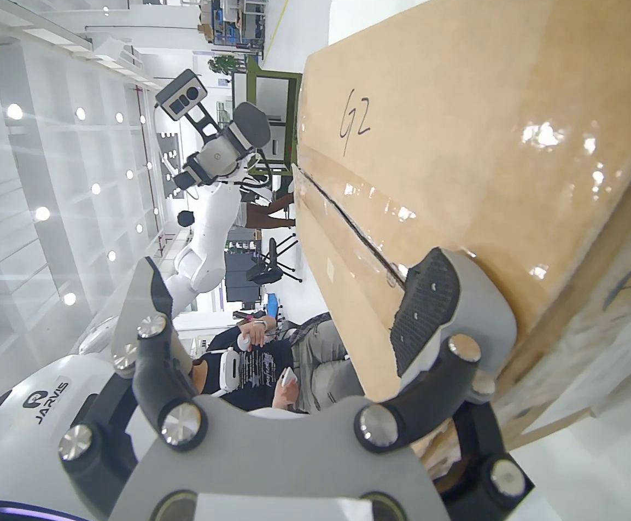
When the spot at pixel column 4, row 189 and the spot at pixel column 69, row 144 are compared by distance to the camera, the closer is the spot at pixel column 4, row 189.
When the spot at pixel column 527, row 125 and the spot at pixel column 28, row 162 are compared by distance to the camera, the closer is the spot at pixel column 527, row 125.
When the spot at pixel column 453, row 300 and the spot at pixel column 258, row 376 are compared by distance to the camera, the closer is the spot at pixel column 453, row 300.
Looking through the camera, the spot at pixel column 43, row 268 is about 3.78 m away.
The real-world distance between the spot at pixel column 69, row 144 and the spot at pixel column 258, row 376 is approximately 5.80 m.
